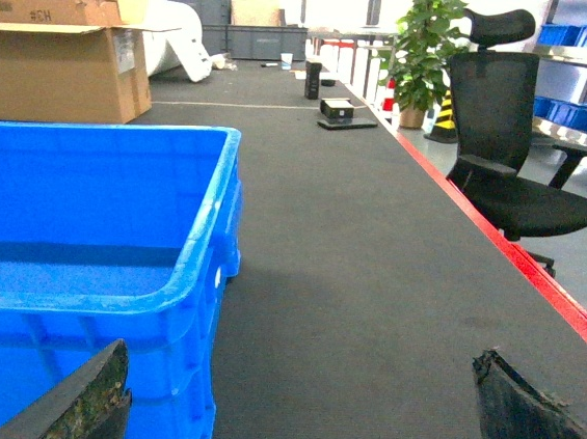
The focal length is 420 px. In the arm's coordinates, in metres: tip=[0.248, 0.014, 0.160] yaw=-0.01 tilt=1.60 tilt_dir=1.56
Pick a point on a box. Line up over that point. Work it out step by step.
Box: pixel (47, 344)
Spot straight below the gripper: below the image
Offset right in the image ~ -0.120 m
Offset up in the image ~ 0.087 m
Image right, in the arm's axes = (cos(yaw), sin(yaw)) = (cos(-0.01), sin(-0.01)) = (1.000, -0.010)
Image up, in the arm's axes = (-sin(yaw), cos(yaw)) = (0.010, 1.000)
Move = offset right * image right + offset up * image up = -0.120 * (1.000, -0.010) + 0.087 * (0.010, 1.000) = (-0.119, 0.088) m
Goal = tip + move = (0.248, 0.014) + (-0.119, 0.088) = (0.129, 0.102) m
Distance to move = sqrt((-0.119)**2 + 0.088**2) = 0.148 m
Lined up before moving (within 0.02 m)? 0.148 >= 0.02, so no
